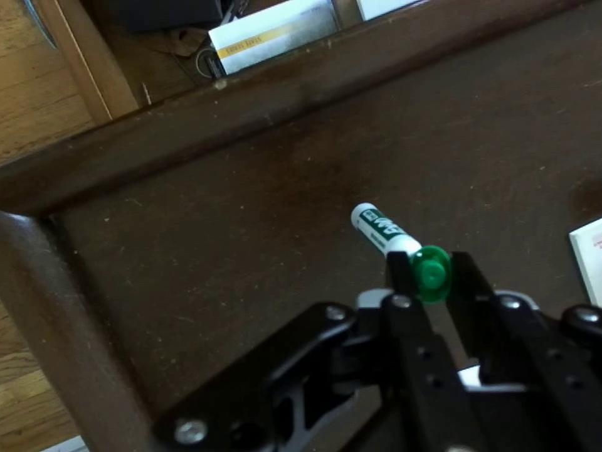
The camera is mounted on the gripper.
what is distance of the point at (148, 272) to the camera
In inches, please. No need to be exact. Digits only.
12
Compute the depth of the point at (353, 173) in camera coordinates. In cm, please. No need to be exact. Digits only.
29
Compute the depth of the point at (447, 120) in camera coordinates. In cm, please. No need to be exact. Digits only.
29
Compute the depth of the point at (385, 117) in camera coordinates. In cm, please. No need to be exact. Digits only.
28
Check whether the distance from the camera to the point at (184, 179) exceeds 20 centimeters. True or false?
true
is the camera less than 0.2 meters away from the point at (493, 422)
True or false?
true
